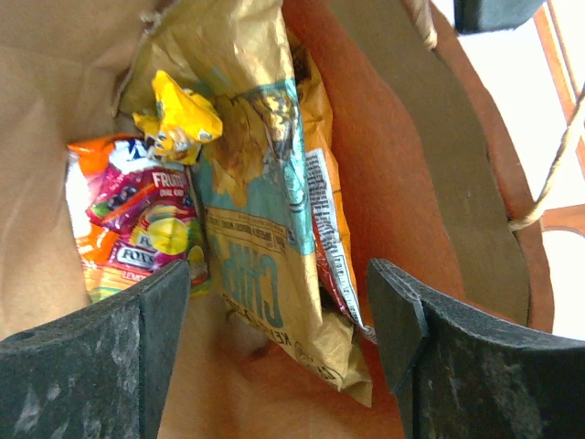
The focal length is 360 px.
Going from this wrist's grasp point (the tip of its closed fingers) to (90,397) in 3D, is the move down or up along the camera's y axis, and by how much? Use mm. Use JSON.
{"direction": "down", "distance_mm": 18}

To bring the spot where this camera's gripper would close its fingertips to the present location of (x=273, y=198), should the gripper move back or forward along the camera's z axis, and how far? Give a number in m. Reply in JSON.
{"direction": "forward", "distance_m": 0.070}

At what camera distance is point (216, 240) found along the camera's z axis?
314 millimetres

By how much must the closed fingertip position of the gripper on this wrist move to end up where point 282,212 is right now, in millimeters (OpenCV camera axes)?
(0, -23, 60)

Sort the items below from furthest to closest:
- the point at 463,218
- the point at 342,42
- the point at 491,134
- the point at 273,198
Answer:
the point at 273,198 > the point at 342,42 > the point at 463,218 > the point at 491,134

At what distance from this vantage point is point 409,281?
0.374ft

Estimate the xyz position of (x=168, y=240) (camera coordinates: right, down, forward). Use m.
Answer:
(-0.101, 0.015, 0.289)

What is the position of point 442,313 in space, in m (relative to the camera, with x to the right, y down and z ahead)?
(0.036, 0.022, 0.086)

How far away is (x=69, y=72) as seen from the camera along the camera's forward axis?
0.22 meters

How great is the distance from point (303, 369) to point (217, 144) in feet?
0.65

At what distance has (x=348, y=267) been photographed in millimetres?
225

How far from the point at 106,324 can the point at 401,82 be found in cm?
14.2

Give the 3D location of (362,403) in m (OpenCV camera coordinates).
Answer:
(0.043, 0.114, 0.223)

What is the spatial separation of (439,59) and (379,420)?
19.6cm

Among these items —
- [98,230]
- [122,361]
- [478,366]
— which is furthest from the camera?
[98,230]

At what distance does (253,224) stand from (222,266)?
79 millimetres

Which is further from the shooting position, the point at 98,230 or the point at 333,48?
the point at 98,230

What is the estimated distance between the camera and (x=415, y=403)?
0.09 m

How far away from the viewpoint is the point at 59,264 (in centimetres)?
24.5

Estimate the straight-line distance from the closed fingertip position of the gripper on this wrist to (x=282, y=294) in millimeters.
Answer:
90

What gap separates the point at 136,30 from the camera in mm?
230

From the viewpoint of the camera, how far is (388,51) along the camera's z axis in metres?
0.15

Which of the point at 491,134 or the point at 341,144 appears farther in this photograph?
the point at 341,144

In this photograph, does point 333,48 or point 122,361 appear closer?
point 122,361

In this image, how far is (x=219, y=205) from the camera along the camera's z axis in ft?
0.96

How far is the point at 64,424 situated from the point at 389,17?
0.16 meters

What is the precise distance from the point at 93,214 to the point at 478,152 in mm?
248
